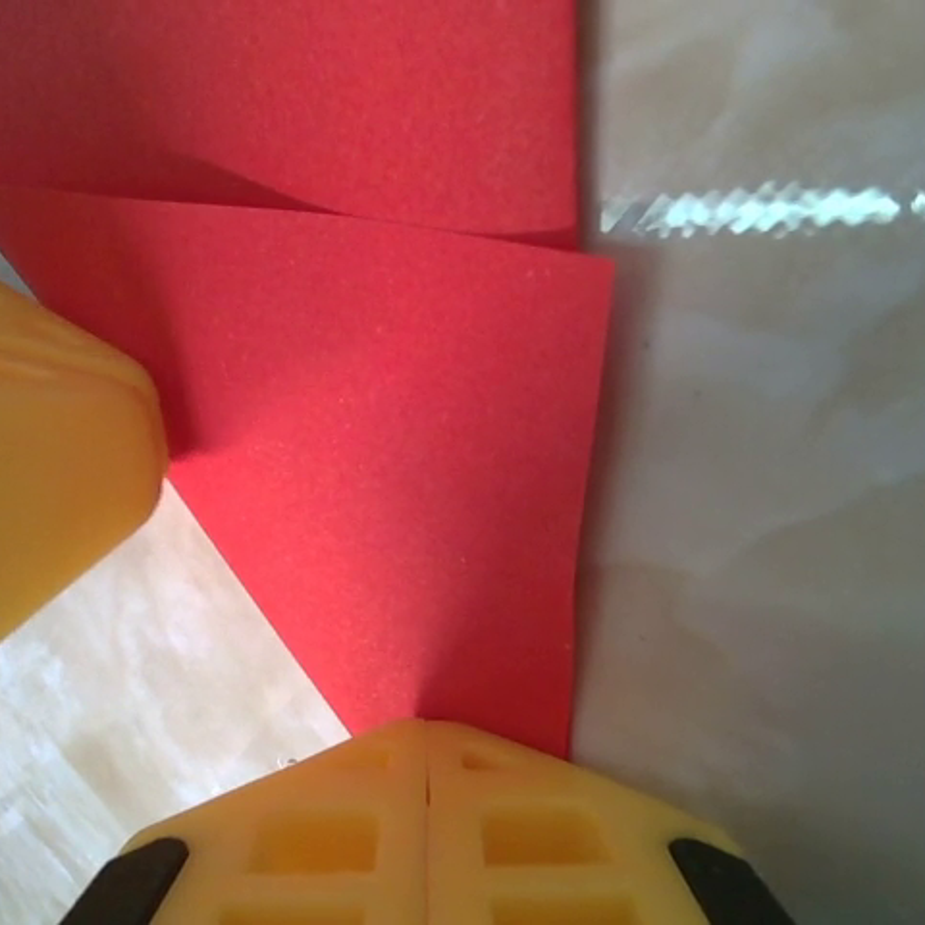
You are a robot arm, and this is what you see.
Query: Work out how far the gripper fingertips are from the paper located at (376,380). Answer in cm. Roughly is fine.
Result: About 5 cm straight-line.
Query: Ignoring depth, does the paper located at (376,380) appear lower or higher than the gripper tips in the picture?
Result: The paper located at (376,380) is higher in the picture.
